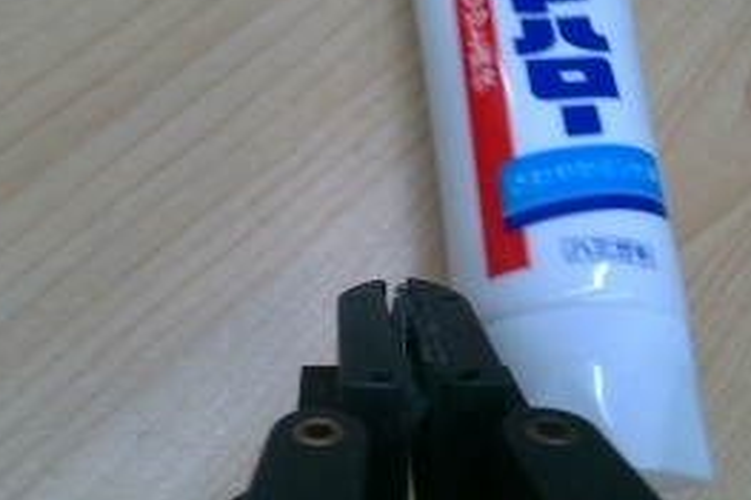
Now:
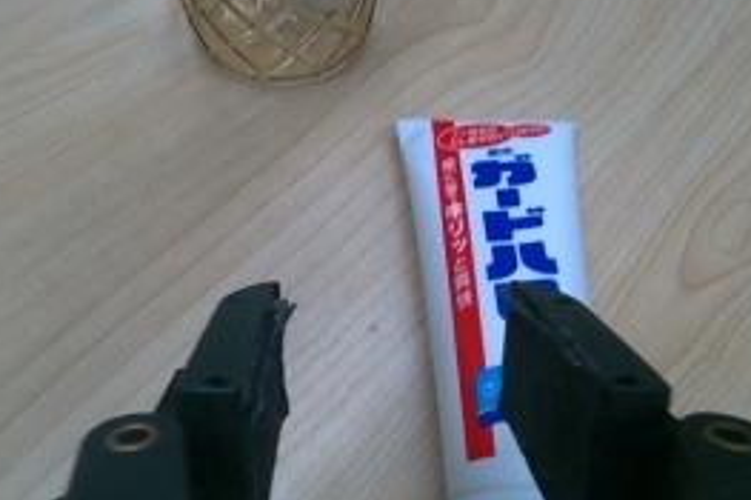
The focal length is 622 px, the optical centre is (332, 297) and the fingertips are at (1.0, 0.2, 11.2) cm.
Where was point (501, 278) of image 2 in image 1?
[530, 53]
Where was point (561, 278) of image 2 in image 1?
[614, 58]
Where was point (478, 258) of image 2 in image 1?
[502, 30]
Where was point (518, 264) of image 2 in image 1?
[556, 39]
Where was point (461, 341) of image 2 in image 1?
[479, 130]
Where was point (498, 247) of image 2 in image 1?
[528, 20]
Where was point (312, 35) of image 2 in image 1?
out of view
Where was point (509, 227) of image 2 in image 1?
out of view
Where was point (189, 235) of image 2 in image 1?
[121, 30]
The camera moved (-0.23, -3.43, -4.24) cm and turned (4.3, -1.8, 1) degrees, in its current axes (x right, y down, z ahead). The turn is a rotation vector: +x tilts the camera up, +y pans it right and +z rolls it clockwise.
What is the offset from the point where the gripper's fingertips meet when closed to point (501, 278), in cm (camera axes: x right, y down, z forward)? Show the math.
Match in image 1: (530, 53)
Lens distortion: small
With the camera's turn undone = (530, 53) rotated by (-4.3, 1.8, -1) degrees = (542, 100)
Shift in y = 100 - 278 = -178 px
Pixels from centre = 100 - 297 = -197 px
Depth = (focal length * move down - pixels from centre * move ahead) / shift = (622 * (-3.43) - (-197) * (-4.24)) / (-178) = (-2133.46 - 835.28) / (-178) = -2968.74 / (-178) = 16.7 cm
Right of the camera = (x - centre x) * depth / focal length = (501 - 332) * 16.7 / 622 = 4.5 cm
Down from the camera = (y - centre y) * depth / focal length = (278 - 297) * 16.7 / 622 = -0.5 cm
From the fingertips = (right, down, depth) - fingertips = (4.5, -0.5, 16.7) - (1.0, 0.2, 11.2) = (3.5, -0.7, 5.5) cm
Between the fingers? no
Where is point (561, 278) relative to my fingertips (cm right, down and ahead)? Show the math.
Match in image 1: (614, 58)
Lens distortion: small
With the camera's turn undone = (614, 58) rotated by (-4.3, 1.8, -1) degrees = (626, 102)
Shift in y = 102 - 278 = -176 px
Pixels from centre = 102 - 297 = -195 px
Depth = (focal length * move down - pixels from centre * move ahead) / shift = (622 * (-3.43) - (-195) * (-4.24)) / (-176) = (-2133.46 - 826.8) / (-176) = -2960.26 / (-176) = 16.8 cm
Right of the camera = (x - centre x) * depth / focal length = (561 - 332) * 16.8 / 622 = 6.2 cm
Down from the camera = (y - centre y) * depth / focal length = (278 - 297) * 16.8 / 622 = -0.5 cm
From the fingertips = (right, down, depth) - fingertips = (6.2, -0.5, 16.8) - (1.0, 0.2, 11.2) = (5.2, -0.7, 5.6) cm
Between the fingers? no
